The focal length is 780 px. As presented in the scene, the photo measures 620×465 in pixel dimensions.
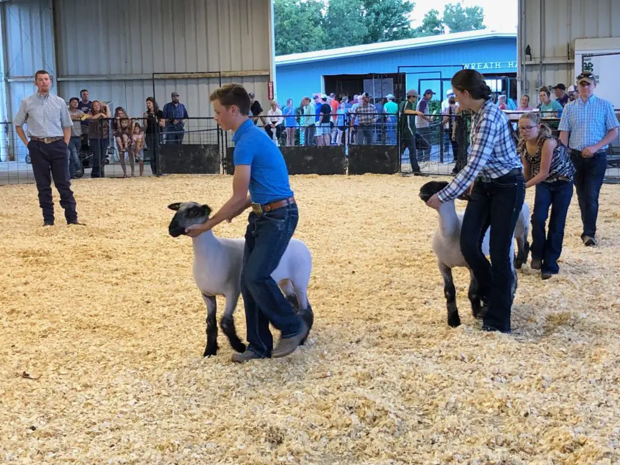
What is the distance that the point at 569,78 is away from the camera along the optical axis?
19627 millimetres

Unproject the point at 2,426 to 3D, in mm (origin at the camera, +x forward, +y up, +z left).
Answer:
(3683, -921, 1463)

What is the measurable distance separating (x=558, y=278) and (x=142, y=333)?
348 centimetres

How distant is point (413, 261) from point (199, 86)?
16.6 m

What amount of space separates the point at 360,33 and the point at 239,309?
48052 millimetres

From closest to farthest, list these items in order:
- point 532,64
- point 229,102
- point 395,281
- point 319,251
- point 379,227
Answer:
point 229,102 → point 395,281 → point 319,251 → point 379,227 → point 532,64

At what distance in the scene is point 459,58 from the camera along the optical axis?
31793 mm

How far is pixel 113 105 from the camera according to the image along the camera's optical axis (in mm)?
23237

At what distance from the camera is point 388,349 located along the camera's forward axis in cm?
472

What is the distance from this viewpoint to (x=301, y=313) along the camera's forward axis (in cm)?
488

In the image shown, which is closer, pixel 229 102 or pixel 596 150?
pixel 229 102

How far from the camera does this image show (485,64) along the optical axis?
30.2 metres

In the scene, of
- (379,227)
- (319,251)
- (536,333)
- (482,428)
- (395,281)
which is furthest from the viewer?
(379,227)

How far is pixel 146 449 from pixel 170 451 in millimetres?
109

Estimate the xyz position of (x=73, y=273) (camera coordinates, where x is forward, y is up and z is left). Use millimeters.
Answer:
(7029, -375, 2144)

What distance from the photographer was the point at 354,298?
20.0 feet

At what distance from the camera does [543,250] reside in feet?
22.4

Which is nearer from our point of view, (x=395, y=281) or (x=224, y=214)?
(x=224, y=214)

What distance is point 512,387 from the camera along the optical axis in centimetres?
402

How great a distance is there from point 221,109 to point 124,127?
42.9ft

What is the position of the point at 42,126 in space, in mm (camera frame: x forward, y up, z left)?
(9111, 1247, 3145)

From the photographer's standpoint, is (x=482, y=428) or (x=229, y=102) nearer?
(x=482, y=428)

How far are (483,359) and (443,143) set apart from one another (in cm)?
1248
